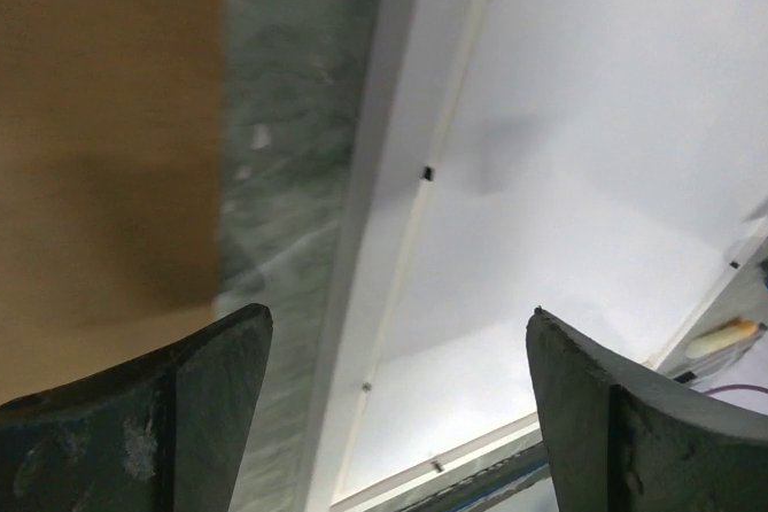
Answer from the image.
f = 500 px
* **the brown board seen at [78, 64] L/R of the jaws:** left
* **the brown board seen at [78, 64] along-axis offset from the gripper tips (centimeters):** 0.7
